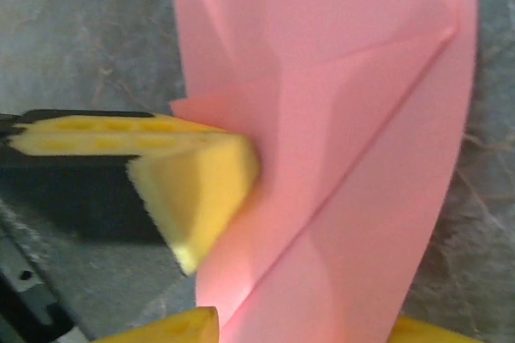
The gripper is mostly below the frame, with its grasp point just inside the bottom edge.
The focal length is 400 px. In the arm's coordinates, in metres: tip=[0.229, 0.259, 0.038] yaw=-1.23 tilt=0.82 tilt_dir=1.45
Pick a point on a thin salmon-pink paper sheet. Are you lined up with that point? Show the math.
Thin salmon-pink paper sheet: pixel (329, 47)
Spot straight below the gripper: (340, 299)
Gap right in the image: about -0.006 m
Gap up in the image: about 0.067 m
Image right, in the arm's axes = (cos(yaw), sin(yaw)) = (cos(-1.23), sin(-1.23)) = (0.334, -0.942)
Image up, in the arm's axes = (-sin(yaw), cos(yaw)) = (0.942, 0.334)
Move = gap right * image right + gap up * image up = -0.006 * (0.334, -0.942) + 0.067 * (0.942, 0.334) = (0.061, 0.028) m
Goal = tip + move = (0.229, 0.259) + (0.061, 0.028) = (0.290, 0.287) m
Length of the move = sqrt(0.061^2 + 0.028^2) = 0.067 m
Lined up (within 0.02 m)? 0.067 >= 0.02, so no
